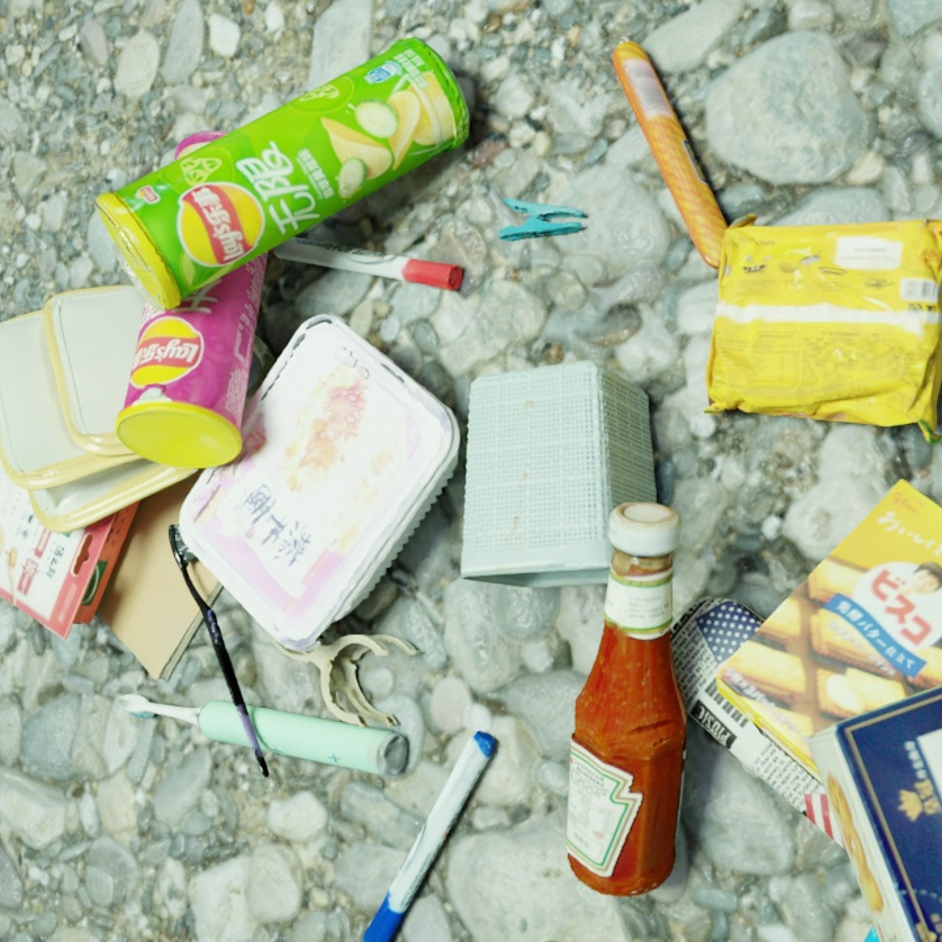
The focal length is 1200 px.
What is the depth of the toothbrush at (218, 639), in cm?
76.6
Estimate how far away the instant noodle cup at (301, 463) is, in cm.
73.3
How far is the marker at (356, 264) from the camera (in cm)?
76.9
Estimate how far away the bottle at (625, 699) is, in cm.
60.2
